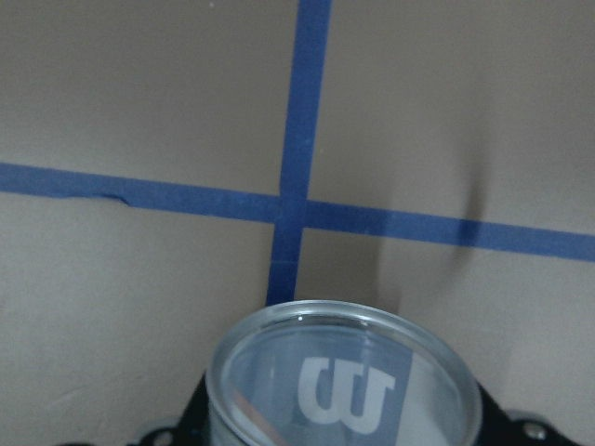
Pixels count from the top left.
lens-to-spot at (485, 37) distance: 13.4 centimetres.
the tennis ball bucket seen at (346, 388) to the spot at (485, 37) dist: 11.9 centimetres.
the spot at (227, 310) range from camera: 15.8 centimetres.
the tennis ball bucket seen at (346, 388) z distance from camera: 13.8 centimetres.
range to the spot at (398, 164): 14.4 centimetres.
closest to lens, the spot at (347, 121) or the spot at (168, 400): The spot at (347, 121).
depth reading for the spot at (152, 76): 13.5 centimetres.
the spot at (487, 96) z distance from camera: 13.9 centimetres.
